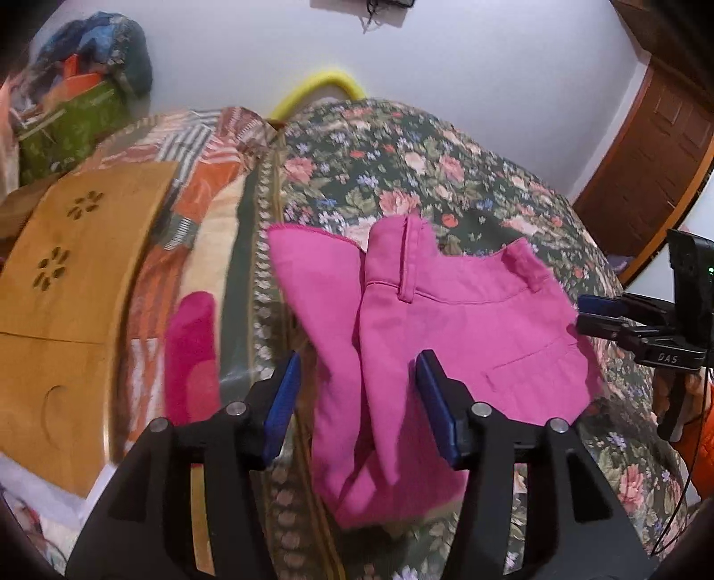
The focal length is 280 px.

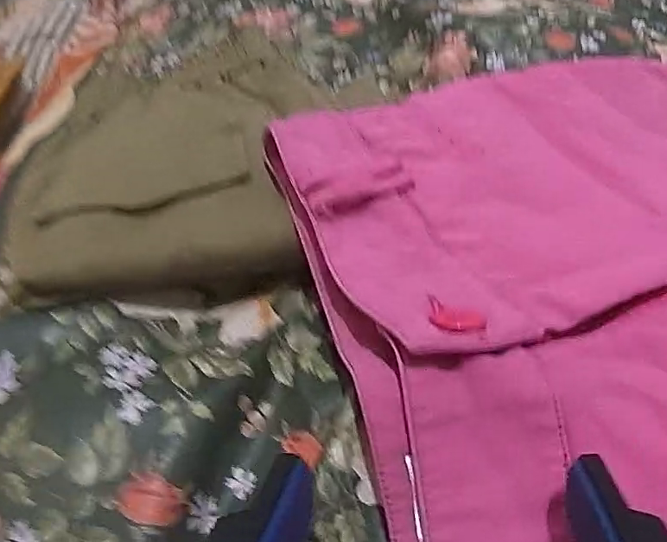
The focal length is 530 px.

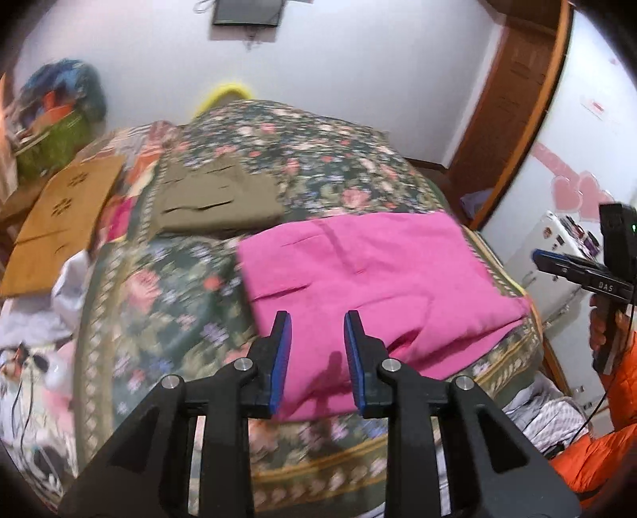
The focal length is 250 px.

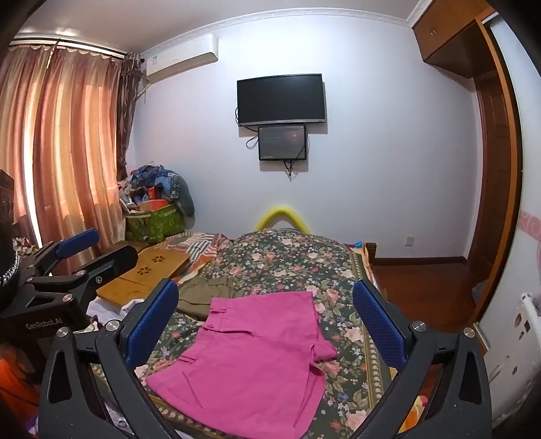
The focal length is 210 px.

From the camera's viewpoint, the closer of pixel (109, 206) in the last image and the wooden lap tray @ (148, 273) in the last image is the wooden lap tray @ (148, 273) in the last image.
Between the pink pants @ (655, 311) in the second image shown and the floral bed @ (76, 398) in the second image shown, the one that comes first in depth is the pink pants.
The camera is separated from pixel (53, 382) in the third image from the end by 186 millimetres.
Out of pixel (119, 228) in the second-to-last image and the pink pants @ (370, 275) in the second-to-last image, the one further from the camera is pixel (119, 228) in the second-to-last image.
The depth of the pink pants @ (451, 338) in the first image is 157 millimetres.
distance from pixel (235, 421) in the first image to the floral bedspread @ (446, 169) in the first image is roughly 459 millimetres
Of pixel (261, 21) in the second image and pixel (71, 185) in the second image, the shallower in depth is pixel (71, 185) in the second image.
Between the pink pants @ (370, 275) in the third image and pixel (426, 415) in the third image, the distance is 184 millimetres.
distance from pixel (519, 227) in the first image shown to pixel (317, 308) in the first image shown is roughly 352 millimetres
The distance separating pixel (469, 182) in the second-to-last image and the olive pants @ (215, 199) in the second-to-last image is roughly 2311 millimetres.
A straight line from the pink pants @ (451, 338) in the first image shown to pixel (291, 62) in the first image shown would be 1253 millimetres long.
